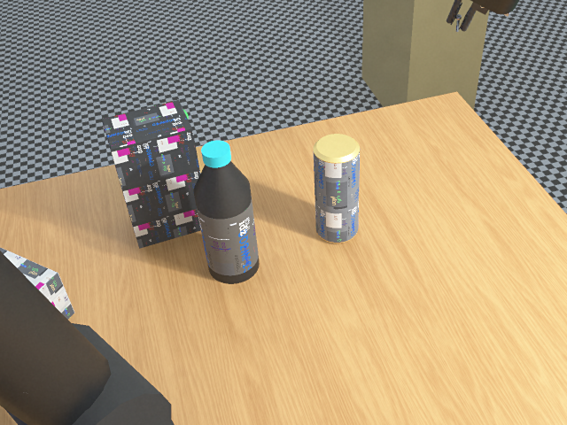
So is the bottle at pixel (226, 216) further from the camera than 170 centimeters, would you say?
no

So is the box at pixel (156, 170) further from the camera than 40 centimeters, would you say?
yes

So is the point at (154, 408) further from the camera than 30 centimeters, would you say?
yes

